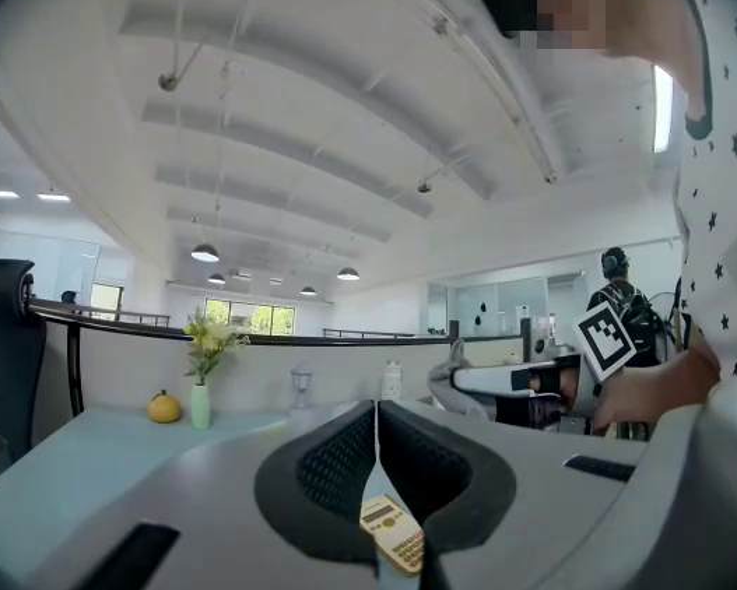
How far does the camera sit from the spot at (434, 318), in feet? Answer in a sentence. The spot at (434, 318) has a depth from the camera of 15.6 feet.
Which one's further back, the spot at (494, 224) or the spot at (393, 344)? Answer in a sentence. Comparing the spot at (494, 224) with the spot at (393, 344), the object at greater depth is the spot at (494, 224).
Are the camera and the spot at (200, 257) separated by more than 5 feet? Yes.
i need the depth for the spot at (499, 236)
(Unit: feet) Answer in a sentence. The distance between the lens and the spot at (499, 236) is 10.9 feet.
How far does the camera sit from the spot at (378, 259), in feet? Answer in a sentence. In this image, the depth of the spot at (378, 259) is roughly 18.9 feet.
